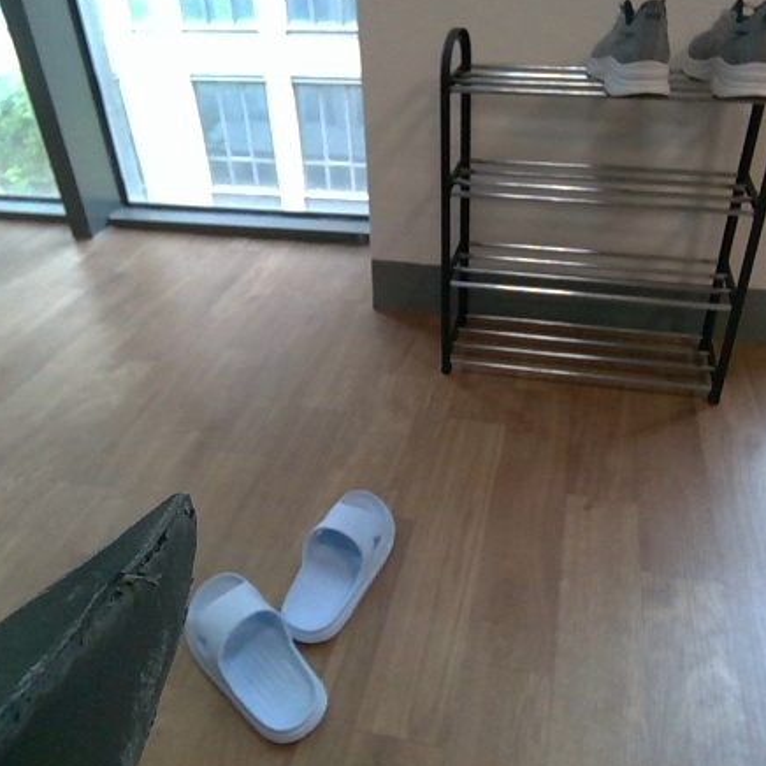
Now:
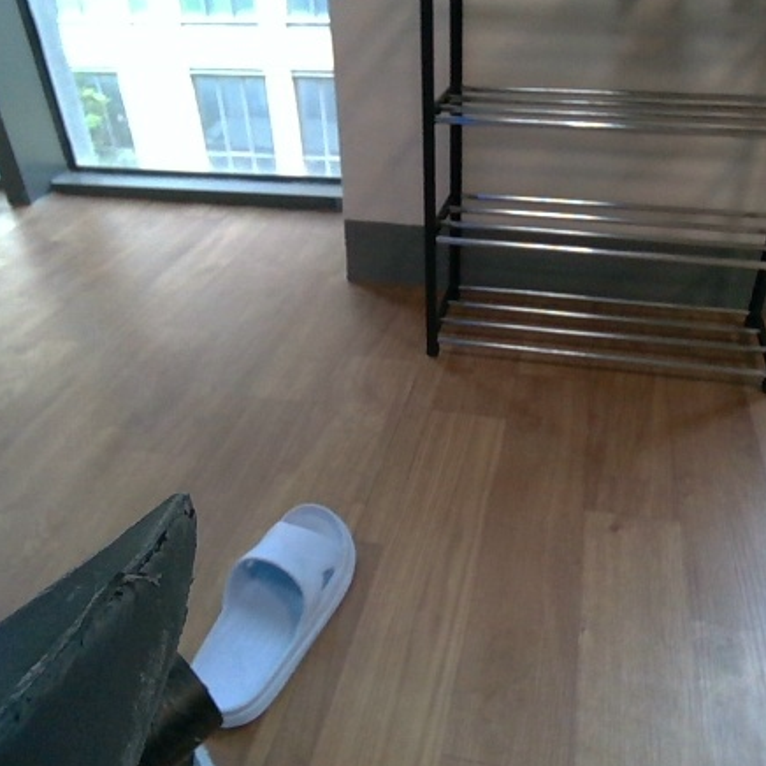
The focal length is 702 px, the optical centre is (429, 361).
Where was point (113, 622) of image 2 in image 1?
on the gripper
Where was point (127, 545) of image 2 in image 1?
on the gripper
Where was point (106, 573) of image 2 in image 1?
on the gripper
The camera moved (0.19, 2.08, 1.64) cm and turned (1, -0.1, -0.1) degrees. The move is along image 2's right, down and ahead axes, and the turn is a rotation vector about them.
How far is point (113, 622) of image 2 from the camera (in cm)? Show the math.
Same point in image 1: it moves with the camera, so can't triangulate
Estimated depth ~ 7.6 cm
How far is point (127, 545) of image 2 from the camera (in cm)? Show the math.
Same point in image 1: it moves with the camera, so can't triangulate
Estimated depth ~ 8.3 cm
